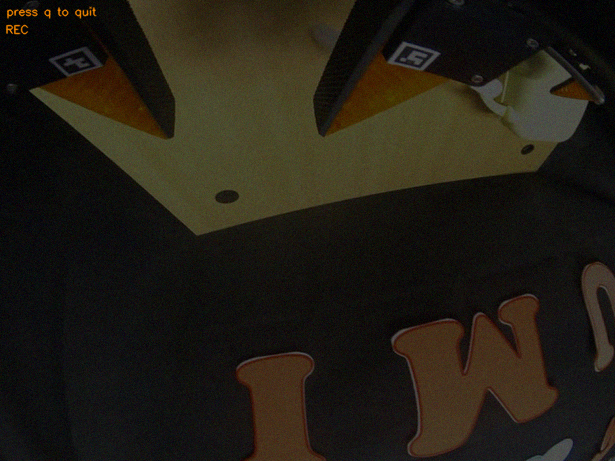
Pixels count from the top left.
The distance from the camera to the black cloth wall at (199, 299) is 64.6cm.
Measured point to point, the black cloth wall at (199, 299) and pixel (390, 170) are 55.9cm apart.
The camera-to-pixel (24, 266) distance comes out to 43.1cm.
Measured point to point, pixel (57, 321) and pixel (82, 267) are 16.8cm apart.
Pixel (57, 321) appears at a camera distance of 45.5cm.
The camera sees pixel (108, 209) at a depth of 68.9cm.
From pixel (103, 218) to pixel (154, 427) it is 62.4cm.
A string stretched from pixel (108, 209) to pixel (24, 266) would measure 30.8cm.
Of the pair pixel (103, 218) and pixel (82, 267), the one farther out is pixel (103, 218).
